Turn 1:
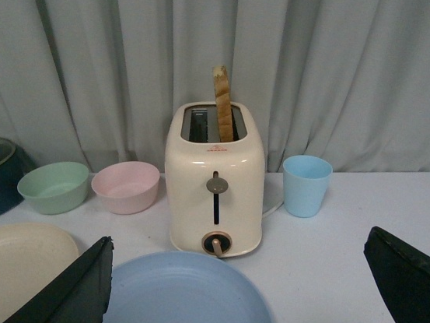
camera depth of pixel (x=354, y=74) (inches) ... 20
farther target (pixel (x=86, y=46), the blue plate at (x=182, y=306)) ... pixel (x=86, y=46)
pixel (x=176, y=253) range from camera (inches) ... 16
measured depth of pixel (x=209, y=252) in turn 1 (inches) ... 16
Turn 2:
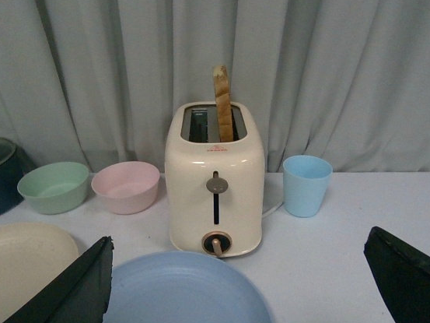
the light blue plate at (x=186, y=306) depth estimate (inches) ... 14
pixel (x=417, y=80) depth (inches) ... 21
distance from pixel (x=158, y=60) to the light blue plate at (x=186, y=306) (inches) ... 14
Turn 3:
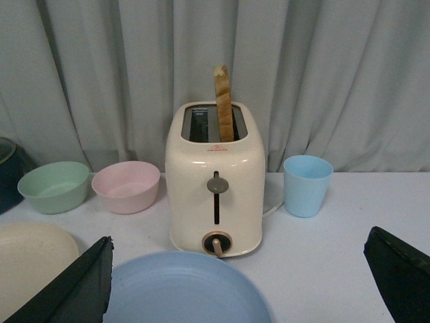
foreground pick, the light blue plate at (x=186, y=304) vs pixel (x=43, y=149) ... light blue plate at (x=186, y=304)
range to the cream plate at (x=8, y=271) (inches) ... 16
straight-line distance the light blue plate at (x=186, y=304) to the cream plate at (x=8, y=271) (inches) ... 10
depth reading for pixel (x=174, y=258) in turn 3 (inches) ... 16
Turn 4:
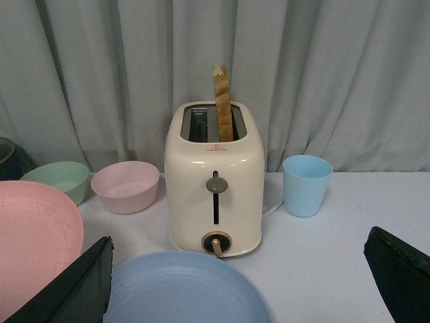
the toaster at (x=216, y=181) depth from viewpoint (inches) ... 14
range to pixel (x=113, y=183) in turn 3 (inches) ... 23
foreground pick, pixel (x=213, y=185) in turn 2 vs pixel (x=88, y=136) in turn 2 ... pixel (x=213, y=185) in turn 2
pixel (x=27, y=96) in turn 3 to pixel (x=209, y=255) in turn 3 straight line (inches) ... 16
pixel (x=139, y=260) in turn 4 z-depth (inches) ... 16
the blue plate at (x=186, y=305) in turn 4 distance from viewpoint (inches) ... 14
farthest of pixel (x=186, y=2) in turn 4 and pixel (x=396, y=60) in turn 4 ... pixel (x=396, y=60) in turn 4
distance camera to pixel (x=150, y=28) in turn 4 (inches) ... 18
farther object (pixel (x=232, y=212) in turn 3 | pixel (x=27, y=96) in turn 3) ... pixel (x=27, y=96) in turn 3
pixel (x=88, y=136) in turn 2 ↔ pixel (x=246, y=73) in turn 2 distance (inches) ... 12
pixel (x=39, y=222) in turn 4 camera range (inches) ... 16
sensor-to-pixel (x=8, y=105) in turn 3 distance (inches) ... 21
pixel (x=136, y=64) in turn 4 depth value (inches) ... 19
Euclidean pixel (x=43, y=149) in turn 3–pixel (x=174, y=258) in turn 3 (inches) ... 15
